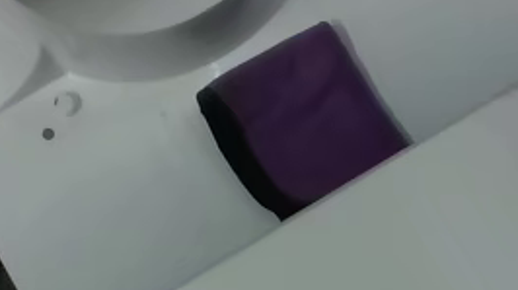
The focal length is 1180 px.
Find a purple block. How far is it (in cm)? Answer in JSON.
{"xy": [302, 113], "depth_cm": 76.6}
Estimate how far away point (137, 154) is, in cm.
79.3
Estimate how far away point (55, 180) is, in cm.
79.7
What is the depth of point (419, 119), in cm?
77.6
